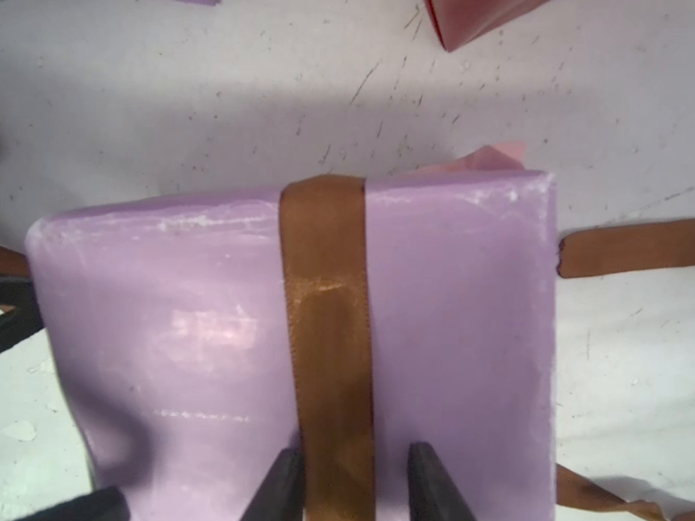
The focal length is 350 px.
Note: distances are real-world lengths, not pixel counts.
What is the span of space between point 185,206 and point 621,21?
0.188 metres

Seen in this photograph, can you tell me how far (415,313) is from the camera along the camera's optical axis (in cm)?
8.4

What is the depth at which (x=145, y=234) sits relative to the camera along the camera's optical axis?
0.084 metres

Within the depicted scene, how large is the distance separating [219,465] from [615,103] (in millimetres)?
200

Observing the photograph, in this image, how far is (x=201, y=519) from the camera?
0.095 metres

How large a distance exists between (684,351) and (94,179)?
292 mm

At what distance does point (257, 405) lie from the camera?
0.089m

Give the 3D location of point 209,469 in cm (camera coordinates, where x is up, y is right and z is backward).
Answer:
(-5.2, -3.7, -9.3)

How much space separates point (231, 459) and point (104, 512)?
0.096 ft

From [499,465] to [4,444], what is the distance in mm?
241

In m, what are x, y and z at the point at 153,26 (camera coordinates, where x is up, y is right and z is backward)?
(0.095, -0.085, -0.155)

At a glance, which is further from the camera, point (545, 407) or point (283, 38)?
point (283, 38)

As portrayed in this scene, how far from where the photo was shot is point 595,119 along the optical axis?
15.4 cm

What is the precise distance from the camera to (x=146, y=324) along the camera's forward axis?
8.8 centimetres

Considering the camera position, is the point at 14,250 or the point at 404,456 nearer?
the point at 404,456

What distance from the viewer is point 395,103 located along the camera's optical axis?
0.512ft

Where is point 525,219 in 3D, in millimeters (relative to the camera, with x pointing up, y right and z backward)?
(9, 41, -81)

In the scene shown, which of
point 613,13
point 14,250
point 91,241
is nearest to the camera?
point 91,241

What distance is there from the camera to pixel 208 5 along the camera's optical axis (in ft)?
0.497

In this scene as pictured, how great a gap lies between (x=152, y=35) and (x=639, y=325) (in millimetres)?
257

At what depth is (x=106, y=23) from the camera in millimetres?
155

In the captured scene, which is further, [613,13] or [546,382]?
[613,13]

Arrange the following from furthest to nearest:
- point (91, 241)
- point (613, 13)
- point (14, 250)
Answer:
point (14, 250) → point (613, 13) → point (91, 241)
